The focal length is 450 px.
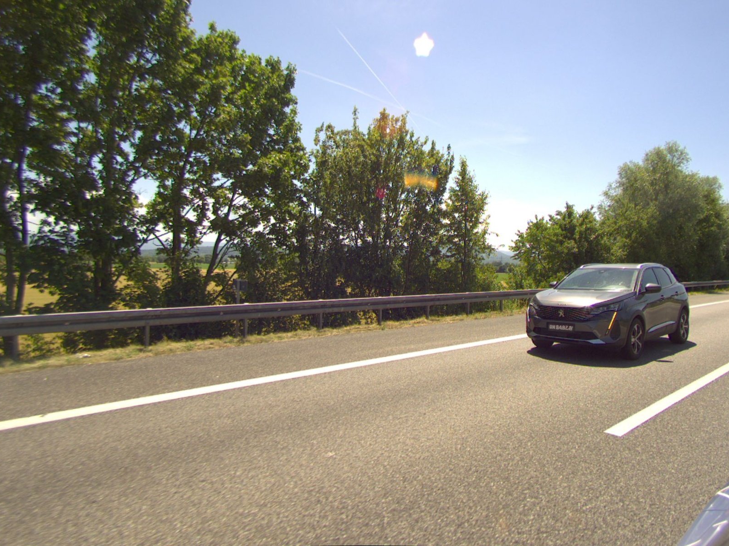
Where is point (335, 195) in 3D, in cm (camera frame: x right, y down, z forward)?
(-107, -271, 1647)

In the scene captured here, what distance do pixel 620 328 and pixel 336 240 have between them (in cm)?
909

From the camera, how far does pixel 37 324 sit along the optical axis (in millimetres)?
7357

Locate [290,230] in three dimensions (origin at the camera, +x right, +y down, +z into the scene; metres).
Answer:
(-2.41, -1.36, 14.84)

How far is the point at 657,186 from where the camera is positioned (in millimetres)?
37239

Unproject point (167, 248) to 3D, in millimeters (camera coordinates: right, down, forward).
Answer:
(-6169, -739, 14239)

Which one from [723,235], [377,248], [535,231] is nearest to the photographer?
[377,248]

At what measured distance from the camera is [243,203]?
45.9ft

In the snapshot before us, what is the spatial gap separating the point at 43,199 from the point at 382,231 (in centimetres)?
1091

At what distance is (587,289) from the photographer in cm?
810

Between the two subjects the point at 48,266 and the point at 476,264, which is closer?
the point at 48,266

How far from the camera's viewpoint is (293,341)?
9235 mm

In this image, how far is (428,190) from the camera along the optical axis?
17032 millimetres

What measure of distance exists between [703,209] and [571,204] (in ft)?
46.4

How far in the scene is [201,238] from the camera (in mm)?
14010

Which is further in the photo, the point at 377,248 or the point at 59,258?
the point at 377,248

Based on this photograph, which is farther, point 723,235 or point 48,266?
point 723,235

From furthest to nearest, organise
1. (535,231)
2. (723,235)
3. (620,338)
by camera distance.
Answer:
(723,235), (535,231), (620,338)

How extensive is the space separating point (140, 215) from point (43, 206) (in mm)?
3950

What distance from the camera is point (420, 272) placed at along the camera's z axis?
1791 cm

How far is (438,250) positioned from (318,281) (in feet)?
20.0

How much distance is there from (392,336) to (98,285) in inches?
324

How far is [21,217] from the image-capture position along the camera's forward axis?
10.0 m
